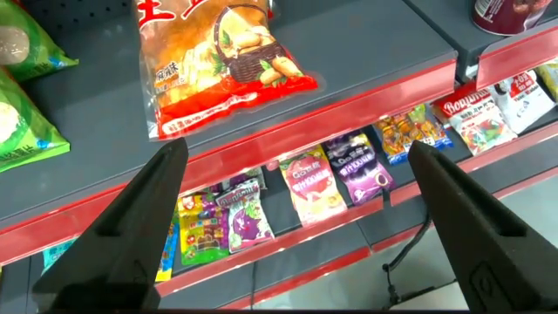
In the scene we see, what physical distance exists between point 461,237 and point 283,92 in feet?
0.770

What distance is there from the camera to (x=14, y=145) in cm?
29.5

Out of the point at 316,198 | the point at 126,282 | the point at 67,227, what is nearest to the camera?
the point at 126,282

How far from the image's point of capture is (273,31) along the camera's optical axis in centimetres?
35.8

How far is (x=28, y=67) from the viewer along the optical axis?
1.174 ft

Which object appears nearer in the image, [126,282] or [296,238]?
[126,282]

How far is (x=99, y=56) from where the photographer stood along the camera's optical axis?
38.5cm

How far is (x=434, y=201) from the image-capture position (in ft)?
0.355

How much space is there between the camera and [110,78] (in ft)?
1.184

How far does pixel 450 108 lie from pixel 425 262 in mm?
578

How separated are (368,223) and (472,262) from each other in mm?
954

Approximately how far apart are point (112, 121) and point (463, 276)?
1.145 feet

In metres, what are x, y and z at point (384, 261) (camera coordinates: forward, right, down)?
(1.008, 0.368, 0.337)

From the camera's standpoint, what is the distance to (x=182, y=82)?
280 millimetres

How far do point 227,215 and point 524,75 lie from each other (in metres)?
0.798

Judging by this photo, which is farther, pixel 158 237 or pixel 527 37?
pixel 527 37

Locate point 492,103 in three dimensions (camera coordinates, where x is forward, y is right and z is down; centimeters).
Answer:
(68.2, 50.7, -14.6)

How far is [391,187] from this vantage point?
0.655m

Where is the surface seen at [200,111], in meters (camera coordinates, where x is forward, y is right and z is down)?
(0.290, -0.078, -0.053)

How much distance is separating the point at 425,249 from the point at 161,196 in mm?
1119

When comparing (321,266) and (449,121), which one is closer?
(449,121)

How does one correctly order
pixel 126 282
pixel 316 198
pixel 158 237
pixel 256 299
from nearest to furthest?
pixel 126 282 < pixel 158 237 < pixel 316 198 < pixel 256 299

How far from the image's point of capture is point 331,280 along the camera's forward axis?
0.993 metres
